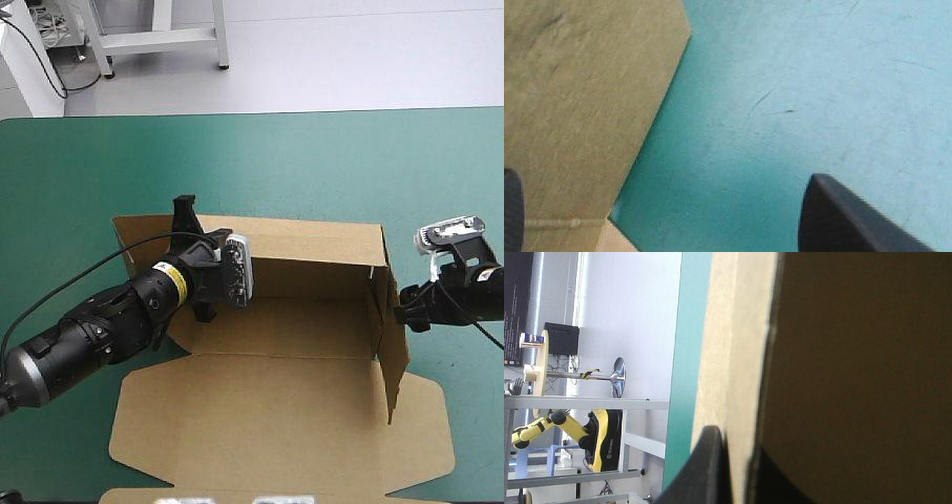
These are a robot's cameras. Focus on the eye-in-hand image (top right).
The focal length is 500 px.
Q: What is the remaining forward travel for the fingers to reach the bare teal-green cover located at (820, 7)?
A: 137 mm
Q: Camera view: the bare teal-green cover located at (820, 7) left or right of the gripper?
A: Right
